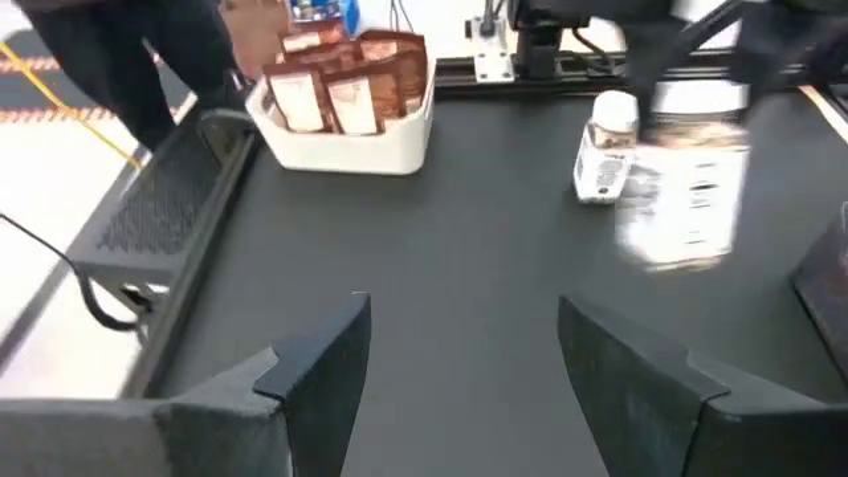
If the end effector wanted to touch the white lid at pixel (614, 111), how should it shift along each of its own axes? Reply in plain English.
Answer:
That's 15.5 cm right, 3.6 cm up and 30.1 cm forward.
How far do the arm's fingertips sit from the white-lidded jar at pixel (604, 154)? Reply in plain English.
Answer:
The gap is 34.2 cm.
